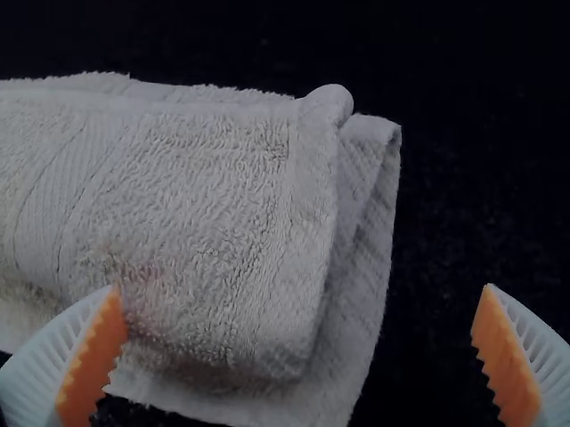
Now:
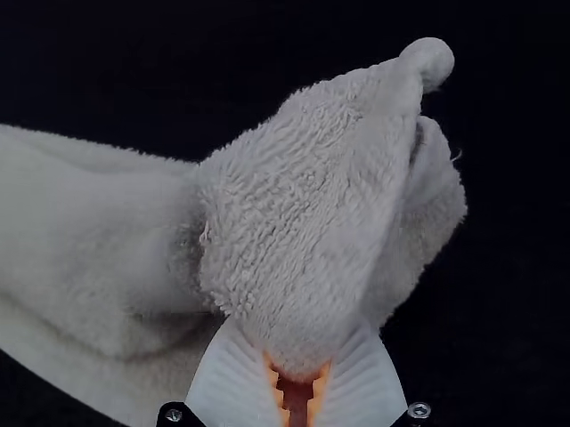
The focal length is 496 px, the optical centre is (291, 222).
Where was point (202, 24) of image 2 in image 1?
out of view
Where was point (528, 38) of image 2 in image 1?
out of view
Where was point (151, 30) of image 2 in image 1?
out of view
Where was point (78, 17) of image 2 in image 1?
out of view
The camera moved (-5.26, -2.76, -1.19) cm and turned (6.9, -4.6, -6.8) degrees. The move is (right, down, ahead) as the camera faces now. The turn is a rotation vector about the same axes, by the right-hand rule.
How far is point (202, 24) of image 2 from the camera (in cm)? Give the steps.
Match in image 1: out of view, so can't triangulate
Depth ≈ 27.8 cm
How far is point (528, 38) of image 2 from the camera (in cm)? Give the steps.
Match in image 1: out of view, so can't triangulate
Depth ≈ 26.3 cm
